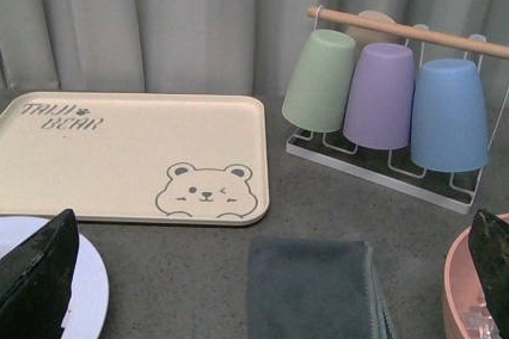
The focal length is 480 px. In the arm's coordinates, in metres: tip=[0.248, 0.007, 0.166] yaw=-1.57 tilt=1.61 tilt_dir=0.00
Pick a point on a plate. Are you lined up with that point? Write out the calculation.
Plate: at (89, 294)
Spot straight below the gripper: below the picture
Offset right in the picture: about -0.130 m
Offset up in the picture: about 0.207 m
Picture right, in the arm's axes = (cos(yaw), sin(yaw)) = (cos(-1.57), sin(-1.57)) = (0.001, -1.000)
Picture up, in the arm's axes = (-sin(yaw), cos(yaw)) = (1.000, 0.001)
Move = offset right * picture right + offset up * picture up = -0.130 * (0.001, -1.000) + 0.207 * (1.000, 0.001) = (0.207, 0.130) m
Target = tip + move = (0.248, 0.007) + (0.207, 0.130) = (0.455, 0.137) m
Length of the move = sqrt(0.207^2 + 0.130^2) = 0.244 m
Lined up (within 0.02 m)? 0.244 >= 0.02, so no
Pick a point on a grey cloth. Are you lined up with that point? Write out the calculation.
Grey cloth: at (313, 296)
Spot straight below the gripper: below the picture
Offset right in the picture: about 0.066 m
Offset up in the picture: about 0.224 m
Picture right, in the arm's axes = (cos(yaw), sin(yaw)) = (cos(-1.57), sin(-1.57)) = (0.001, -1.000)
Picture up, in the arm's axes = (-sin(yaw), cos(yaw)) = (1.000, 0.001)
Move = offset right * picture right + offset up * picture up = 0.066 * (0.001, -1.000) + 0.224 * (1.000, 0.001) = (0.224, -0.066) m
Target = tip + move = (0.248, 0.007) + (0.224, -0.066) = (0.472, -0.059) m
Length of the move = sqrt(0.224^2 + (-0.066)^2) = 0.234 m
Lined up (within 0.02 m)? 0.234 >= 0.02, so no
